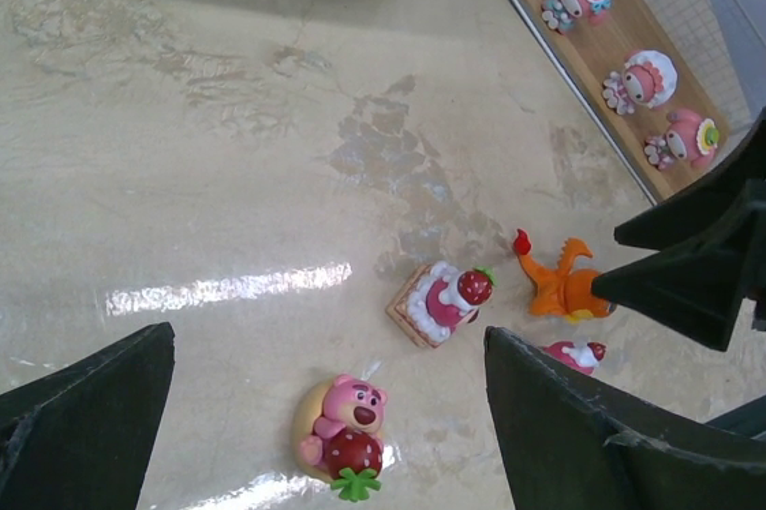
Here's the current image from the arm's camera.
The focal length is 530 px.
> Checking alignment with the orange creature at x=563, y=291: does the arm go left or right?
Right for the orange creature at x=563, y=291.
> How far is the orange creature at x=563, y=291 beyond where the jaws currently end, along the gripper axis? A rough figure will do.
16cm in the pointing direction.
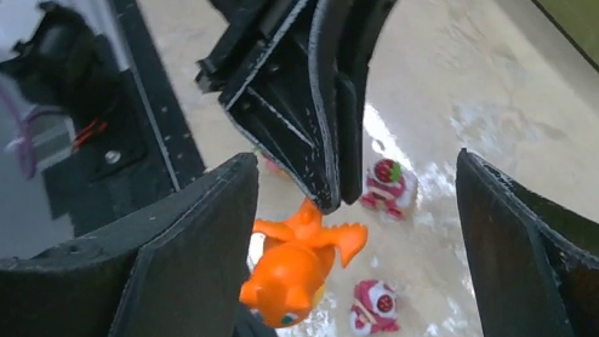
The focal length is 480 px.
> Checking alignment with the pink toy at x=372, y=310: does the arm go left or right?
Right for the pink toy at x=372, y=310.
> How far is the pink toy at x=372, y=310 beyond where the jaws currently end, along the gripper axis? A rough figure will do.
3cm in the pointing direction.
